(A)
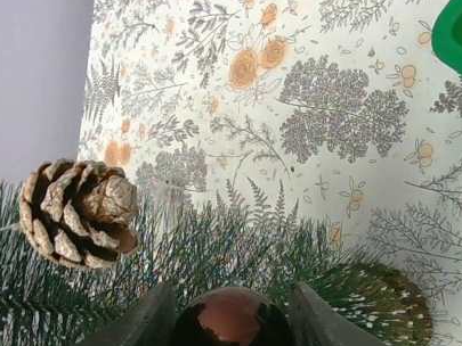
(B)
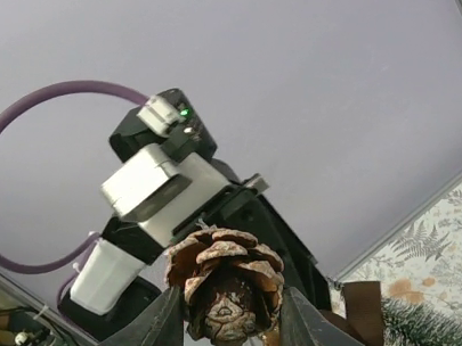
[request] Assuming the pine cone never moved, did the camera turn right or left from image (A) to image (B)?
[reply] Left.
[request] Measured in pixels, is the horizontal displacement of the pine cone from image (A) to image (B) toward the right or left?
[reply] Right.
